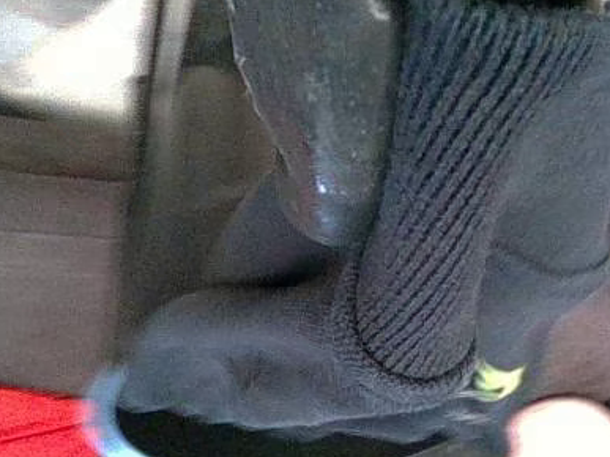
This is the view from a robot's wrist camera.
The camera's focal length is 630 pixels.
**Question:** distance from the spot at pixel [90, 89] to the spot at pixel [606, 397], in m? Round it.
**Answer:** 0.87 m

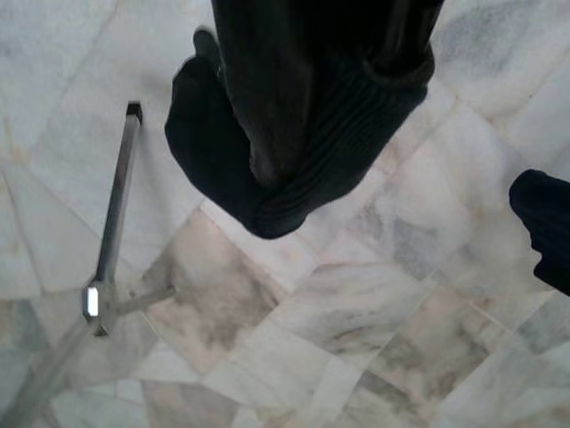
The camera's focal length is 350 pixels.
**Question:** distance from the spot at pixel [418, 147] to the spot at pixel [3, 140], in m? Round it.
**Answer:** 0.76 m

